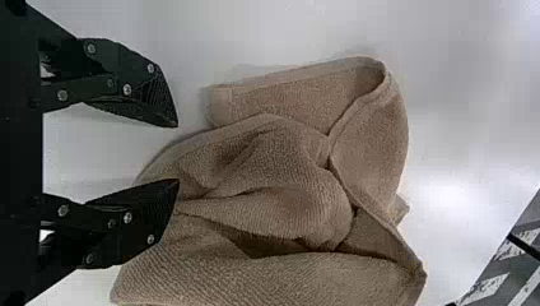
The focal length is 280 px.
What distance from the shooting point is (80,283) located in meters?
0.228

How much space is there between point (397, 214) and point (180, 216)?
279 mm

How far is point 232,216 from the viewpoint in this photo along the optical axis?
0.652ft

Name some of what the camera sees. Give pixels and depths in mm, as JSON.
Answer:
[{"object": "towel", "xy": [268, 185], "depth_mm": 193}]

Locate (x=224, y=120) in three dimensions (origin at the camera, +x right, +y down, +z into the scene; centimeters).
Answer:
(-3.6, -2.3, 20.2)

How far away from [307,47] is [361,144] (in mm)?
104

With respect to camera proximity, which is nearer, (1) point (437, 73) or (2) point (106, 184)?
(2) point (106, 184)

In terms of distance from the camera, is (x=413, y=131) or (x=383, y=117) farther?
(x=413, y=131)

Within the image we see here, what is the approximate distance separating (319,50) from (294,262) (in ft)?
0.507

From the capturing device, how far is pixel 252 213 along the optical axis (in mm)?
196

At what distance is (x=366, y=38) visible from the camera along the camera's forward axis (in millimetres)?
226

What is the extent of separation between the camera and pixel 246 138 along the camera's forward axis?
20.4cm

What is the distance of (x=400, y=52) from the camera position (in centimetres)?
24.6

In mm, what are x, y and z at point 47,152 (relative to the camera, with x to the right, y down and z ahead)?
(-145, 0, 176)

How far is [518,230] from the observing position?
2880 mm

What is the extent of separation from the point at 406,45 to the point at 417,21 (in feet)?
0.067

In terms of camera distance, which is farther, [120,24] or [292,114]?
[292,114]

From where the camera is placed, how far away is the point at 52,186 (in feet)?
0.611
